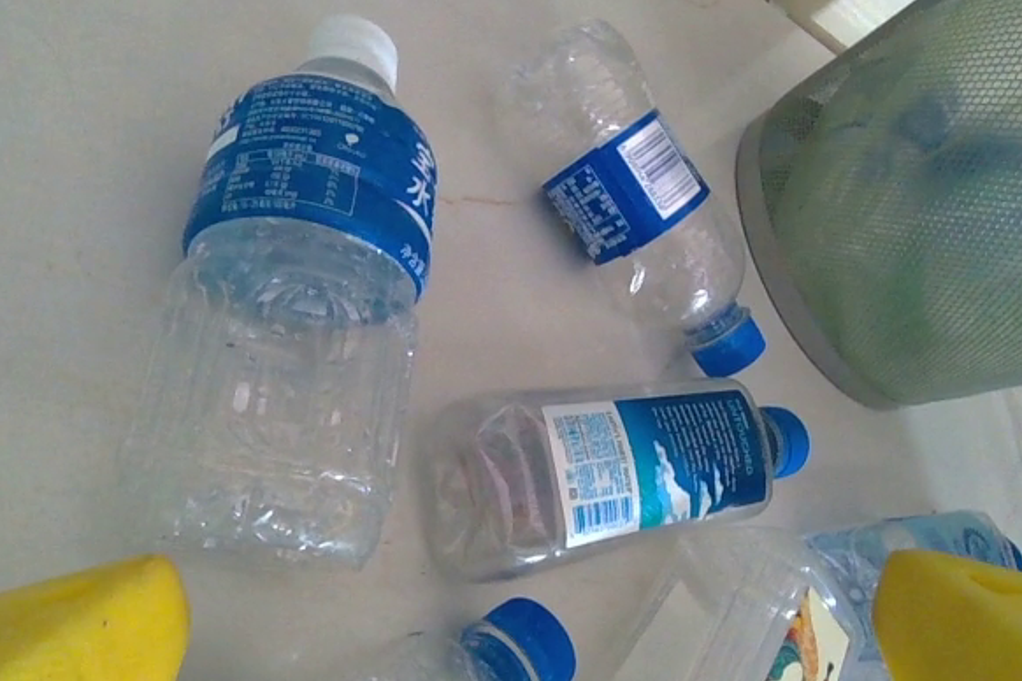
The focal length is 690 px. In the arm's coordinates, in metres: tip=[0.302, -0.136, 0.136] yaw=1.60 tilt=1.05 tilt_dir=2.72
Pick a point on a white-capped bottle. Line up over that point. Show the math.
White-capped bottle: at (297, 334)
Going straight down, the gripper lands at: (250, 626)
Offset right in the image ≈ -0.016 m (measured parallel to the ground, though from here the point appears right of the landing spot)
Offset up in the image ≈ 0.059 m
Image right, in the arm's axes = (cos(yaw), sin(yaw)) = (cos(1.60), sin(1.60)) = (-0.029, 1.000)
Image up, in the arm's axes = (-sin(yaw), cos(yaw)) = (-1.000, -0.029)
Move = offset right × image right + offset up × image up = -0.016 × (-0.029, 1.000) + 0.059 × (-1.000, -0.029) = (-0.059, -0.018) m
New position = tip + move = (0.302, -0.136) + (-0.059, -0.018) = (0.243, -0.154) m
Length of the move = √((-0.059)² + (-0.018)²) = 0.062 m
Lined up before the move (within 0.02 m)? 0.062 ≥ 0.02, so no
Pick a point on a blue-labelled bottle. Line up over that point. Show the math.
Blue-labelled bottle: at (638, 202)
Going straight down, the gripper lands at: (250, 626)
Offset right in the image ≈ 0.107 m
Offset up in the image ≈ 0.150 m
Image right, in the arm's axes = (cos(yaw), sin(yaw)) = (cos(1.60), sin(1.60)) = (-0.029, 1.000)
Image up, in the arm's axes = (-sin(yaw), cos(yaw)) = (-1.000, -0.029)
Move = offset right × image right + offset up × image up = 0.107 × (-0.029, 1.000) + 0.150 × (-1.000, -0.029) = (-0.153, 0.103) m
New position = tip + move = (0.302, -0.136) + (-0.153, 0.103) = (0.149, -0.033) m
Length of the move = √((-0.153)² + 0.103²) = 0.184 m
Lined up before the move (within 0.02 m)? 0.184 ≥ 0.02, so no
